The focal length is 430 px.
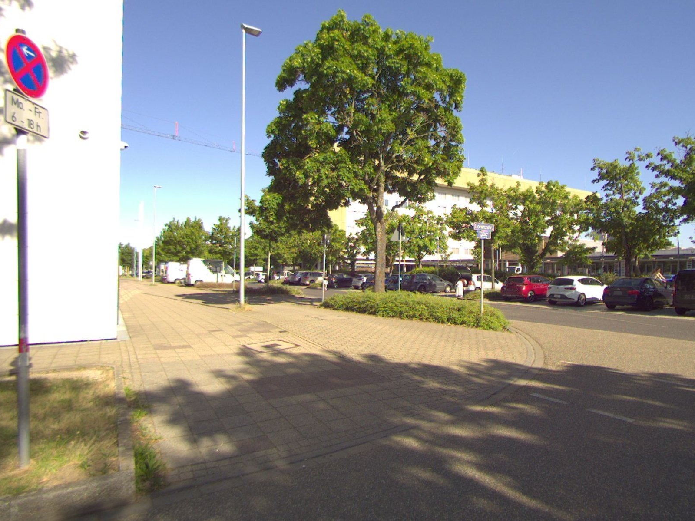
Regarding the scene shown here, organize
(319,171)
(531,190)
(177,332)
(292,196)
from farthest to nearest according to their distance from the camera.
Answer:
(531,190), (292,196), (319,171), (177,332)

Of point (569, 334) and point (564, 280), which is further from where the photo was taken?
point (564, 280)

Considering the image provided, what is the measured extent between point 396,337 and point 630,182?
28423 millimetres

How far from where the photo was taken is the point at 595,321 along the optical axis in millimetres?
12203

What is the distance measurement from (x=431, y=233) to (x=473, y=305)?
33894 millimetres

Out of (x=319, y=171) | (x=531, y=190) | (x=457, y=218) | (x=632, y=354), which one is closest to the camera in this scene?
(x=632, y=354)

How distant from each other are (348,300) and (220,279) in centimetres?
2626

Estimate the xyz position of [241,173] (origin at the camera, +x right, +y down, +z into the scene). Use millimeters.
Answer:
(-3557, -2809, 14621)

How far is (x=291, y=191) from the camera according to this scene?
14.9m

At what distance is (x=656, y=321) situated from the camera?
494 inches

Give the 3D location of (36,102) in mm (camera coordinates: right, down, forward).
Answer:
(-2307, -1128, 3315)

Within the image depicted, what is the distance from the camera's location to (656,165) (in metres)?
24.5

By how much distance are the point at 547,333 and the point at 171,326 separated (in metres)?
8.70

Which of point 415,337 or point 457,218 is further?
point 457,218

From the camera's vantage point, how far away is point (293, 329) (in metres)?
9.23

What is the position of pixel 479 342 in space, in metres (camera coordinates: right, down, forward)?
(2.68, 1.59, 8.52)

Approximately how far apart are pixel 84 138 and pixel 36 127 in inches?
239

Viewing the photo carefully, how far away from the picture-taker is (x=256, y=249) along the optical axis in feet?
231

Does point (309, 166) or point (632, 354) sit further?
point (309, 166)

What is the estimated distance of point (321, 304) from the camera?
52.0 ft

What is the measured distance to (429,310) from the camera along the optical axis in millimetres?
12054

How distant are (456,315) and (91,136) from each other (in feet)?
30.4

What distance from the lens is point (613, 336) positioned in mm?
9487
